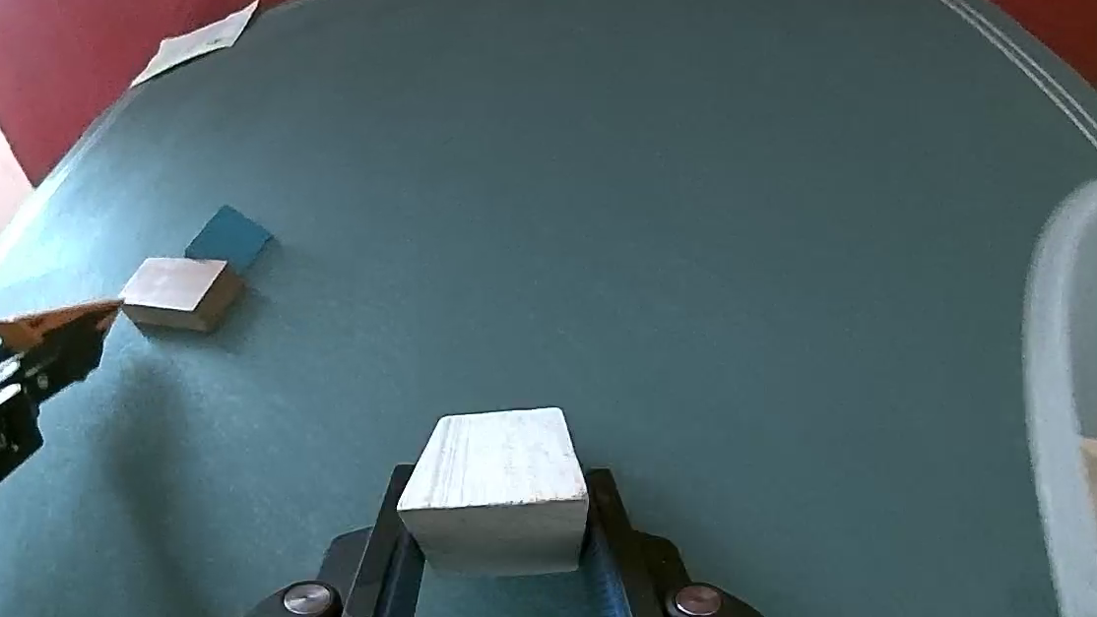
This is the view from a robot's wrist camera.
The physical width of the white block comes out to 3.1 centimeters.
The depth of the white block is 9.6 centimeters.
